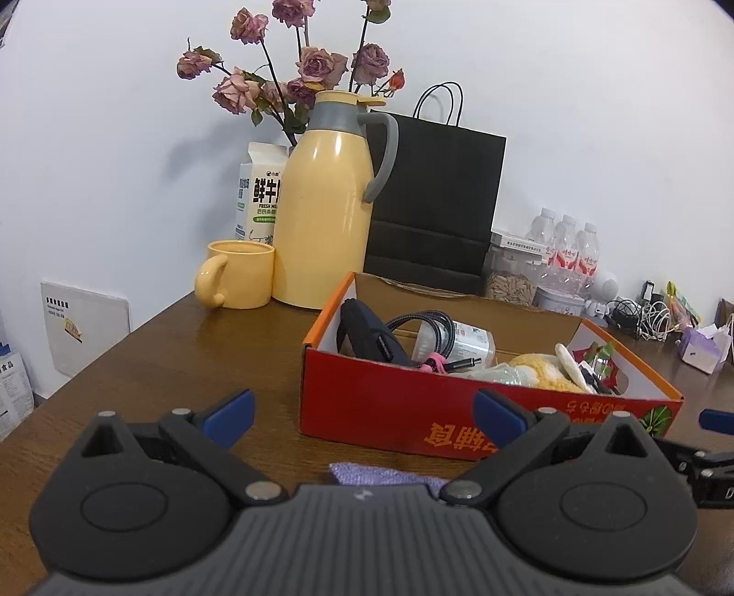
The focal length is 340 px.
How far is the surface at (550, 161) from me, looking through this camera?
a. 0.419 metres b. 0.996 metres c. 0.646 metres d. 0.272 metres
c.

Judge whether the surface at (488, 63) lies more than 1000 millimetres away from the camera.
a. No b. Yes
a.

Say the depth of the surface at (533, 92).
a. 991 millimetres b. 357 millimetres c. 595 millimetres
c.

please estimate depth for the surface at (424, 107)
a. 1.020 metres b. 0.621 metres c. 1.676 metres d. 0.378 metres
b.

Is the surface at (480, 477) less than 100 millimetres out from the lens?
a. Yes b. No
a.

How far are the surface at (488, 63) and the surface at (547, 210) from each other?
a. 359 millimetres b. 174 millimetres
a.

